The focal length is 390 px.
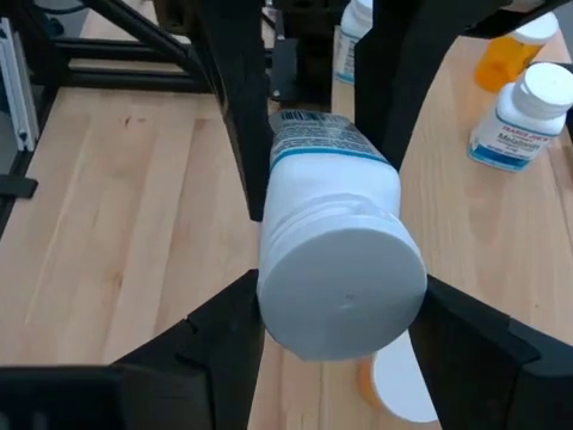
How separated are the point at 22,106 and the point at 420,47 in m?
0.538

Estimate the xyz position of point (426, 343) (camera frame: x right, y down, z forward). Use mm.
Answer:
(33, 30, 88)

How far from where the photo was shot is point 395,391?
19.6cm

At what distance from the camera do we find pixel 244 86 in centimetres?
11.1

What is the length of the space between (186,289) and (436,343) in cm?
38.2

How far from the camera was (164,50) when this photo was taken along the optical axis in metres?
0.488

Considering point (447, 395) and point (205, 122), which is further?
point (205, 122)

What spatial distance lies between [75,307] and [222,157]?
0.242 meters

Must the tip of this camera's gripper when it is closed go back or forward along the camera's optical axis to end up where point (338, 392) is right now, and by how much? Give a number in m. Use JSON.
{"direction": "forward", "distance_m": 0.145}

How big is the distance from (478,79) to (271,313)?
0.375 m

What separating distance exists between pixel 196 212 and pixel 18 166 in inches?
9.36

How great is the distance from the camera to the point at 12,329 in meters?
0.415

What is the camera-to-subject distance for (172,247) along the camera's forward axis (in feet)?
1.494

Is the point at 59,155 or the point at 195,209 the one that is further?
the point at 59,155

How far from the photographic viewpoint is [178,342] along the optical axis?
0.214 feet

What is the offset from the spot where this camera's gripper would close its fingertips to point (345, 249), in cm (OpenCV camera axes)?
(-0.3, -1.2, -2.7)

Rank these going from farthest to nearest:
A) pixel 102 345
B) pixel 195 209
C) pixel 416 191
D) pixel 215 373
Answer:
pixel 195 209 > pixel 102 345 > pixel 416 191 > pixel 215 373

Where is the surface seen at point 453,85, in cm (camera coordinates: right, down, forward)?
(16.3, -12.6, 37.1)

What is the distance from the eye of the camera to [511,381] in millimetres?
59

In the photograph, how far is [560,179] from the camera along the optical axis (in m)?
0.498

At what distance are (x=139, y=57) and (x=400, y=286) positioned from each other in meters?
0.583

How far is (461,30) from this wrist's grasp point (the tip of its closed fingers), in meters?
0.087

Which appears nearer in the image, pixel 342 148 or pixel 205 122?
pixel 342 148

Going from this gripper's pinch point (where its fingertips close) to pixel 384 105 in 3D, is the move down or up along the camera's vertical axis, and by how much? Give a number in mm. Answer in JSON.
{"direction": "up", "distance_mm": 55}

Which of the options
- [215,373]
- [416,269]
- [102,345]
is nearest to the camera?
[215,373]

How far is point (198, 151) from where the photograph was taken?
51.3cm

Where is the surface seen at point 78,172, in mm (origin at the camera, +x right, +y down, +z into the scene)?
(-261, -53, 498)
